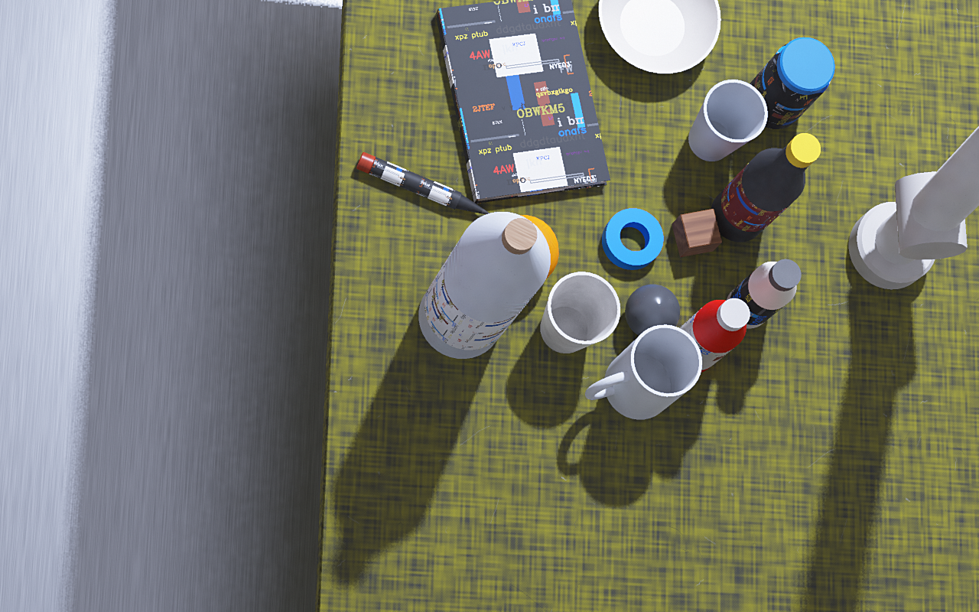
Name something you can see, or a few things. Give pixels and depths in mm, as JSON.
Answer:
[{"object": "block", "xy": [697, 232], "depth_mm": 2480}, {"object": "marker", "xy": [417, 183], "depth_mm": 2455}]

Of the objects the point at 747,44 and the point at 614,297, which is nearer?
the point at 614,297

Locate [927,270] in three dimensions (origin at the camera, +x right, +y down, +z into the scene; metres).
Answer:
(0.463, -0.038, 2.523)

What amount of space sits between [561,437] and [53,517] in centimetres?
84.4

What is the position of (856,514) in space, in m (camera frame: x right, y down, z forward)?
(0.380, 0.216, 2.475)

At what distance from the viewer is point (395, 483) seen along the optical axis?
94.19 inches

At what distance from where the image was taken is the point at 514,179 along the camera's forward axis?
2.48m

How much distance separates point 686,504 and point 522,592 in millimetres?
196

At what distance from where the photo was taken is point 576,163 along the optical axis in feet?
8.19

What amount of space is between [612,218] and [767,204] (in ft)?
0.57

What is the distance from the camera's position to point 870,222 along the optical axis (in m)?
2.52

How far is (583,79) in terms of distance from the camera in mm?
2520

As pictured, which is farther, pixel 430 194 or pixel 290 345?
pixel 290 345

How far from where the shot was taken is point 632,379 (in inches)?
92.94

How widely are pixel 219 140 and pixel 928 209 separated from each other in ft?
3.70

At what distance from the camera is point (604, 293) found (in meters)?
2.40

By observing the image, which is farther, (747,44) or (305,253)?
(305,253)

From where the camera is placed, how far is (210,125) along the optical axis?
3159mm
